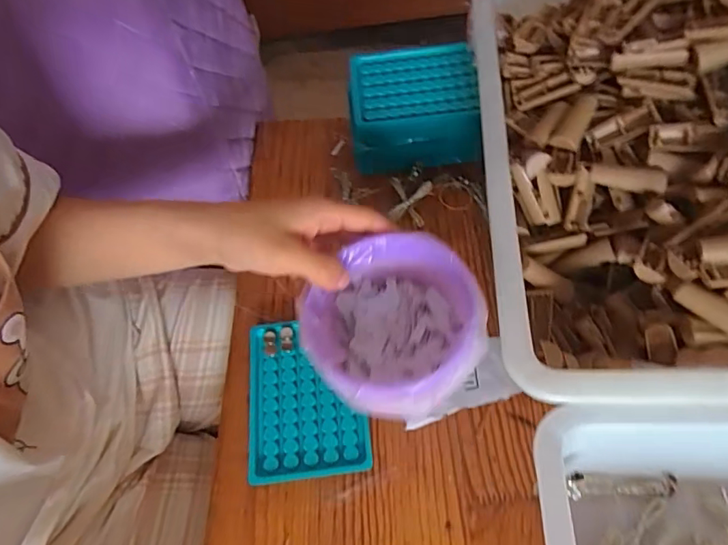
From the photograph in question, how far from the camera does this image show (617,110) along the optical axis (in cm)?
37.5

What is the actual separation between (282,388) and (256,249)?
0.156 meters

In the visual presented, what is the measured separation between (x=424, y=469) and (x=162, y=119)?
365 millimetres

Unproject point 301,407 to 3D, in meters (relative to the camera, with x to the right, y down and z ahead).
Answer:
(-0.051, 0.111, 0.413)

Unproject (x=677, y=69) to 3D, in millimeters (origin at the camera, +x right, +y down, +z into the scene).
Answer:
(223, -144, 351)

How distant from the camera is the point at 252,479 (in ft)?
1.261

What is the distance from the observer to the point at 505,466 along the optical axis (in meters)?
0.386

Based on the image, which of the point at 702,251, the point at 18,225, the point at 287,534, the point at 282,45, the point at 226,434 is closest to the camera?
the point at 702,251

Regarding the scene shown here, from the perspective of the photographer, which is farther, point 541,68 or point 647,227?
point 541,68

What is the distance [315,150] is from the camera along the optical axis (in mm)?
556

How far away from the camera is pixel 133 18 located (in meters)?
0.373

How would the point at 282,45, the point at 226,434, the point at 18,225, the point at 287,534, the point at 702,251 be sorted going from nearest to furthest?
the point at 702,251
the point at 18,225
the point at 287,534
the point at 226,434
the point at 282,45

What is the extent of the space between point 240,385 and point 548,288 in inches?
10.46

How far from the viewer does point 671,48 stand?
1.129 ft

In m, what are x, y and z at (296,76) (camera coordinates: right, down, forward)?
(-0.189, -0.552, 1.418)

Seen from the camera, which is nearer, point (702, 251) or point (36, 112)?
point (702, 251)

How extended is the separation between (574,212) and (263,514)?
32.9 cm

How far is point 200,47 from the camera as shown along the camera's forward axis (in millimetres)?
436

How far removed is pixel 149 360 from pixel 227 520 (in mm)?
161

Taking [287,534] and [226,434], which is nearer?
[287,534]

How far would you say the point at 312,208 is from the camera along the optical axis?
0.324 metres

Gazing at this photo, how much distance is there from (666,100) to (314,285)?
11.43 inches

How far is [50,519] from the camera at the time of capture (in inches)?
15.10
